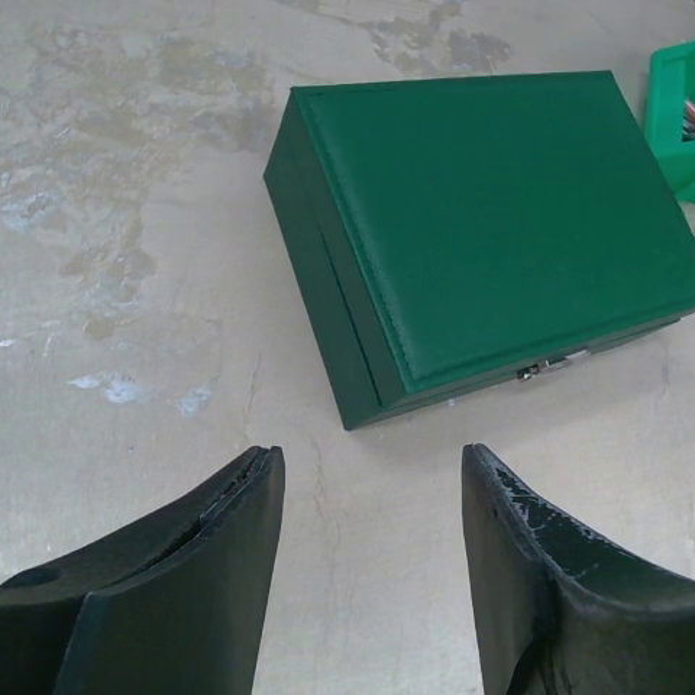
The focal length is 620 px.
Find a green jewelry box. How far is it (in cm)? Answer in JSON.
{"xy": [494, 249], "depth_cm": 33.1}
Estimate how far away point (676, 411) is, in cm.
46.9
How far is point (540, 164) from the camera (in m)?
0.36
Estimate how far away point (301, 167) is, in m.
0.33
